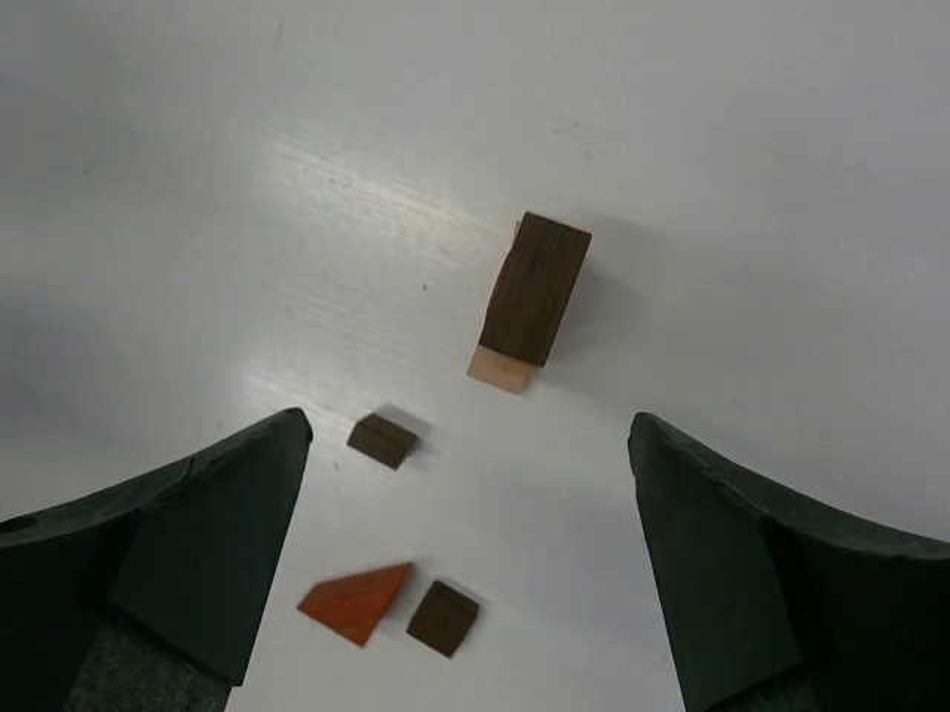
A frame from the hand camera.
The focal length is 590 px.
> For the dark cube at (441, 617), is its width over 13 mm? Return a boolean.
true
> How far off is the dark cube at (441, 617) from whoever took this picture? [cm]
31.6 cm
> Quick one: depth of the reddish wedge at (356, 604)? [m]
0.303 m
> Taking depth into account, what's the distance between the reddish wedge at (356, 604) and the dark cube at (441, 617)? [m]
0.047 m
